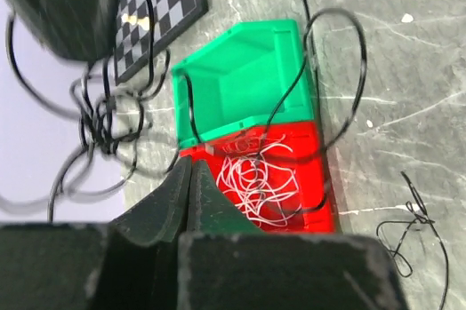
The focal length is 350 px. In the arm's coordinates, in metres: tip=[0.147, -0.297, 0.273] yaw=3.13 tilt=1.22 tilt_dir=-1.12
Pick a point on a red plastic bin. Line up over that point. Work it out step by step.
Red plastic bin: at (300, 135)
Where the gripper would land: (425, 167)
Error right in the picture ~ -0.104 m
Error up in the picture ~ 0.033 m
Picture right, in the arm's axes = (cos(yaw), sin(yaw)) = (cos(3.13), sin(3.13)) = (-1.000, 0.012)
Picture up, in the arm's axes = (-sin(yaw), cos(yaw)) = (-0.012, -1.000)
Move = error right * picture right + error up * picture up = -0.104 * (-1.000, 0.012) + 0.033 * (-0.012, -1.000) = (0.104, -0.034) m
Target = tip + move = (0.147, -0.297) + (0.104, -0.034) = (0.251, -0.331) m
Distance to move = sqrt(0.104**2 + (-0.034)**2) = 0.109 m
Lined up to begin with (within 0.02 m)? 0.109 >= 0.02, so no
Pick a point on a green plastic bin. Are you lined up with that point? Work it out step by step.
Green plastic bin: at (244, 70)
Where the gripper would land: (425, 167)
Error right in the picture ~ -0.222 m
Error up in the picture ~ 0.134 m
Picture right, in the arm's axes = (cos(yaw), sin(yaw)) = (cos(3.13), sin(3.13)) = (-1.000, 0.012)
Picture up, in the arm's axes = (-sin(yaw), cos(yaw)) = (-0.012, -1.000)
Move = error right * picture right + error up * picture up = -0.222 * (-1.000, 0.012) + 0.134 * (-0.012, -1.000) = (0.220, -0.137) m
Target = tip + move = (0.147, -0.297) + (0.220, -0.137) = (0.367, -0.434) m
Distance to move = sqrt(0.220**2 + (-0.137)**2) = 0.259 m
Lined up (within 0.02 m)? 0.259 >= 0.02, so no
